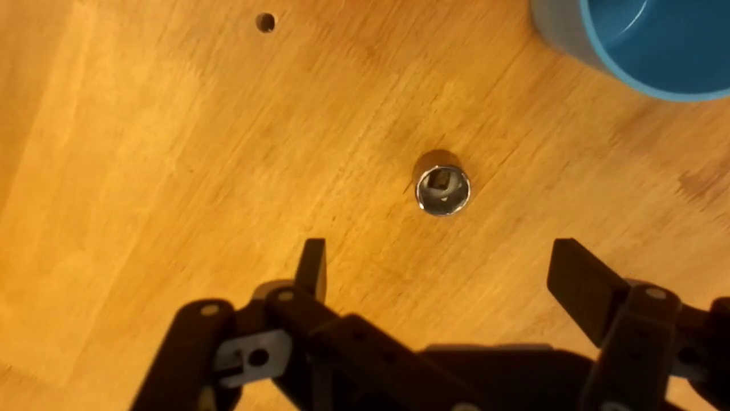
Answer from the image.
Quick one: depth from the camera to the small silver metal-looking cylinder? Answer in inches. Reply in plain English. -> About 8.5in from the camera.
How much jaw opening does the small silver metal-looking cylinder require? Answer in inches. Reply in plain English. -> 1.1in, roughly.
